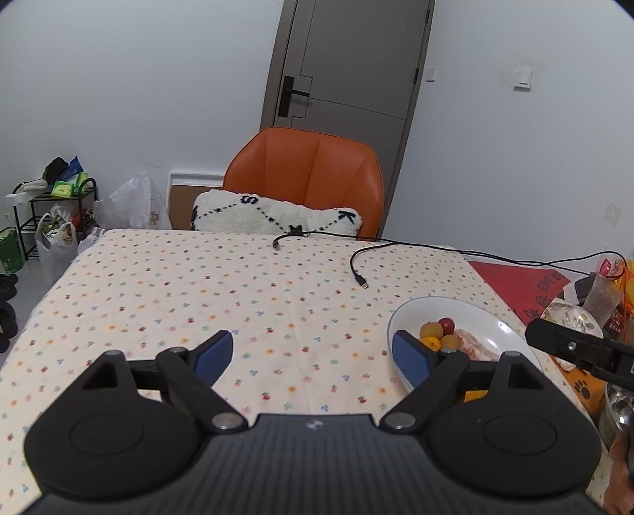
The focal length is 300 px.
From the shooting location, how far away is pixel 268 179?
2.786ft

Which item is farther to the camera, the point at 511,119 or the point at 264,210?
the point at 511,119

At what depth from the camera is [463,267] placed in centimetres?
53.4

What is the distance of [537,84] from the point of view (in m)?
0.689

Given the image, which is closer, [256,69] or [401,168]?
[256,69]

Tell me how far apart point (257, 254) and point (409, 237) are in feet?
4.372

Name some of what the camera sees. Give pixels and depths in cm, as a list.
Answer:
- orange chair (312, 174): 86.2 cm
- white plate (487, 317): 33.5 cm

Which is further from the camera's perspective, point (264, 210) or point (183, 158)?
point (183, 158)

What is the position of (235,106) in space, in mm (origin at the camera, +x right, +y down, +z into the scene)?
(-420, -846, 1373)

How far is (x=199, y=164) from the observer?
58.71 inches

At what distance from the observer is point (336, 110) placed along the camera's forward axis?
147.7 centimetres

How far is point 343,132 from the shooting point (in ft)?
5.087

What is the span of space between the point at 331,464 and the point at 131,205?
1573mm

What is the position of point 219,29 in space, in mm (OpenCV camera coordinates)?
(-499, -1235, 1114)

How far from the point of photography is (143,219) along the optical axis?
4.244 feet

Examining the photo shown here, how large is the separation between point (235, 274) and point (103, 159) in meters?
1.585

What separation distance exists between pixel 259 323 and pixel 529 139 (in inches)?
43.15

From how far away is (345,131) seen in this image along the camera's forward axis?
5.095 ft
